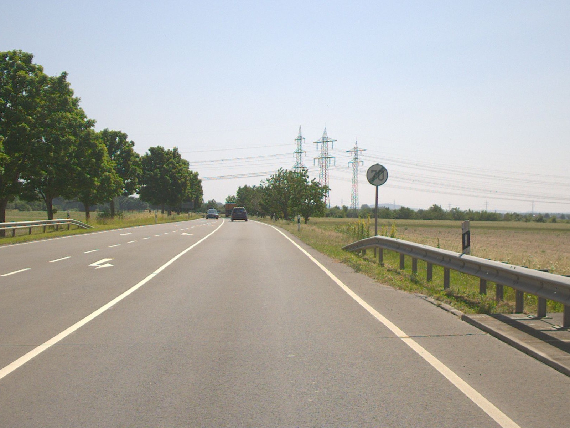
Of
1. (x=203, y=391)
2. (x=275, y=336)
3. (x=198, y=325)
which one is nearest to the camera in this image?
(x=203, y=391)

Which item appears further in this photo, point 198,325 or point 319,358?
point 198,325

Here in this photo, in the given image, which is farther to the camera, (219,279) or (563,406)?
(219,279)

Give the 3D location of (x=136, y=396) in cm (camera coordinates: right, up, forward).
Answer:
(-116, -141, 954)

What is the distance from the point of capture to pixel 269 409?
29.0 feet

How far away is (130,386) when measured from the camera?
9.96 m

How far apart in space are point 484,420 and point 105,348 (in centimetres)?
526

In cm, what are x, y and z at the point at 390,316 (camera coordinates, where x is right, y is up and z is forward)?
(143, -138, 1660)

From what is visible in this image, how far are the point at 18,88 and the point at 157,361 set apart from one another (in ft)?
171

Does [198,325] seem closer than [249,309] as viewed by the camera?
Yes

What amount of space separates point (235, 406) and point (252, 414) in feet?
2.03

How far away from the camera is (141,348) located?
12.8 meters

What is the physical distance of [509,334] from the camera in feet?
44.6

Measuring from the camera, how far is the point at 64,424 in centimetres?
828

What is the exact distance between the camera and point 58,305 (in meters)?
18.3

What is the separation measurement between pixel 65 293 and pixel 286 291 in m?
3.84

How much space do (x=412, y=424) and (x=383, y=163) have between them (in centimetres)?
2588

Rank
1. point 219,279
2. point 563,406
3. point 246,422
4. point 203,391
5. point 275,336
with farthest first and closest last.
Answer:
1. point 219,279
2. point 275,336
3. point 203,391
4. point 563,406
5. point 246,422

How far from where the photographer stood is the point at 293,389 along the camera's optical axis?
981 cm

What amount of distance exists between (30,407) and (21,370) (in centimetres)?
204

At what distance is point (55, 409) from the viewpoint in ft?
29.0

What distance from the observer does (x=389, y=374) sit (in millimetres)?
10691

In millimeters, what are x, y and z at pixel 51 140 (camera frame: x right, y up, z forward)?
(-12274, 3832, 63895)
